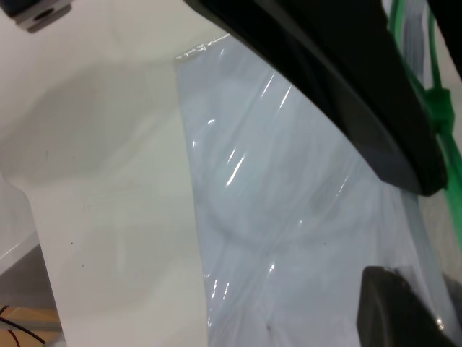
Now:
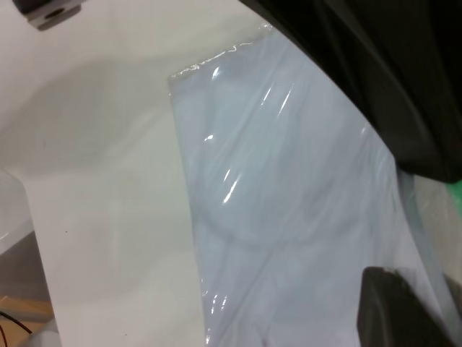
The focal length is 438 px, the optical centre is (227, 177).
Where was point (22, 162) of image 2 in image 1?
[26, 172]
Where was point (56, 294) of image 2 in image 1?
[64, 307]
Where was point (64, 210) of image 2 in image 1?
[69, 220]
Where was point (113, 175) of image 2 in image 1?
[118, 182]
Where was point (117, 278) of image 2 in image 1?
[125, 289]
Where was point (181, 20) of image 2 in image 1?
[181, 20]
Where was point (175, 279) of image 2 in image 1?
[185, 288]
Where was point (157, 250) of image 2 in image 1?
[165, 258]
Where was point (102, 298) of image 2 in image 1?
[111, 310]
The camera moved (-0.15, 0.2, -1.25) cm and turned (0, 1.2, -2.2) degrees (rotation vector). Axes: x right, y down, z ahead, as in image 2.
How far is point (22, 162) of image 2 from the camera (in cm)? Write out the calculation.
Same point in image 1: (26, 172)
Lens distortion: small
Corrected for the turn = (26, 172) rotated by (0, -1.2, 2.2) degrees = (15, 164)
Parallax in x = 15 - 22 = -7 px, too small to triangulate
Estimated depth: about 44.8 cm
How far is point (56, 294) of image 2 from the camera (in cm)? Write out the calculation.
Same point in image 1: (64, 307)
Lens distortion: small
Corrected for the turn = (64, 307) rotated by (0, -1.2, 2.2) degrees = (49, 301)
Parallax in x = 49 - 56 = -7 px, too small to triangulate
Estimated depth: about 37.3 cm
